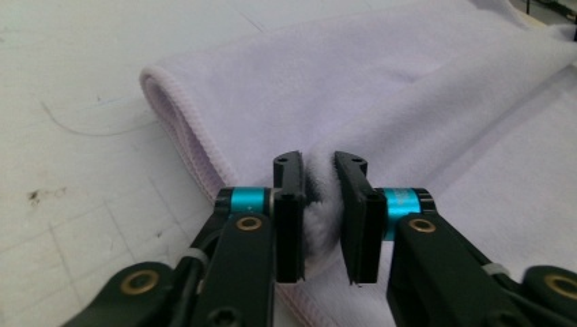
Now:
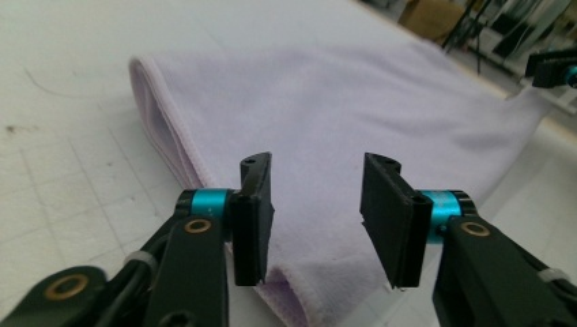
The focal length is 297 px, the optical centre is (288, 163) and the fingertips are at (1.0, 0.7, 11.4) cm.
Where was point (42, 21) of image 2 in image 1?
[53, 27]
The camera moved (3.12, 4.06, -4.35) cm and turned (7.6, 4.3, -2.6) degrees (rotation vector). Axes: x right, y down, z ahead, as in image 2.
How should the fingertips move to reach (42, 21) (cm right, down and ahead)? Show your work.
Same point in image 1: (53, 27)
Lens distortion: small
Corrected for the turn = (53, 27) rotated by (-7.6, -4.3, 2.6) degrees = (34, 55)
Parallax in y = 55 − 21 = 34 px
Pixels from centre = 55 − 163 = -108 px
Depth = (focal length × move down − pixels from centre × move ahead) / parallax = (297 × 4.06 − (-108) × (-4.35)) / 34 = (1205.82 − 469.8) / 34 = 736.02 / 34 = 21.6 cm
Right of the camera ≈ -18.1 cm
Down from the camera ≈ -10.5 cm
From the fingertips = (right, down, depth) − fingertips = (-18.1, -10.5, 21.6) − (1.0, 0.7, 11.4) = (-19.1, -11.2, 10.2) cm
Between the fingers? no
